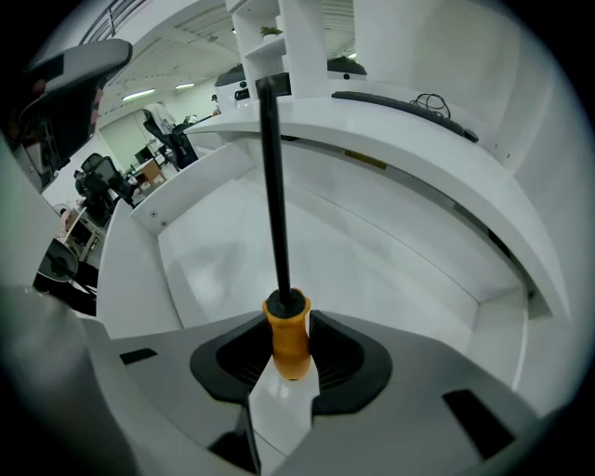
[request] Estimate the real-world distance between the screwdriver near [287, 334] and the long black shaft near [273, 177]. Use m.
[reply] 0.096 m
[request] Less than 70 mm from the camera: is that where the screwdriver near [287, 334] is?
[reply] no
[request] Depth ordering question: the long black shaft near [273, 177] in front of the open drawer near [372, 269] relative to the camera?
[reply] yes
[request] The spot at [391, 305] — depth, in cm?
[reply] 11.6 cm
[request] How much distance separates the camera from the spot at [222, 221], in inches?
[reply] 7.8 in
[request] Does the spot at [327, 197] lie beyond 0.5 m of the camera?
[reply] no
